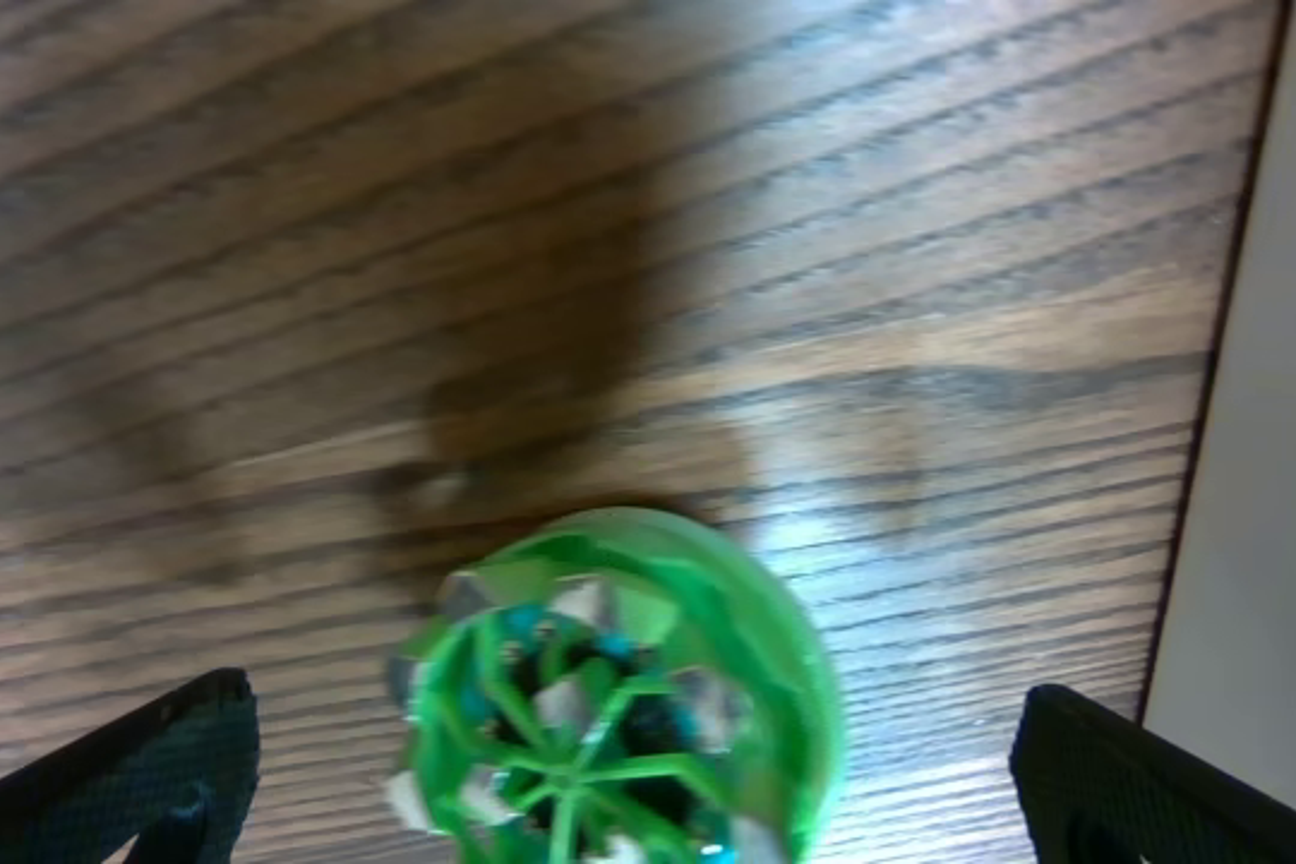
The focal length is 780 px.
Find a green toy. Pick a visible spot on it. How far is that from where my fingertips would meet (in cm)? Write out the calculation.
Where the fingertips would meet: pixel (635, 711), depth ≈ 9.5 cm
Green toy: pixel (618, 697), depth ≈ 8.1 cm
Ahead = object depth - fingertip depth = 8.1 - 9.5 = -1.4 cm
Right of the fingertips ≈ -0.2 cm
Down from the fingertips ≈ -0.6 cm
Total distance = sqrt(ahead^2 + right^2 + down^2) = sqrt((-1.4)^2 + (-0.2)^2 + (-0.6)^2) = 1.5 cm
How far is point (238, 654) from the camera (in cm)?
11.3
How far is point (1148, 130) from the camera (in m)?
0.09
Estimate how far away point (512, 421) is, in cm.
9.9
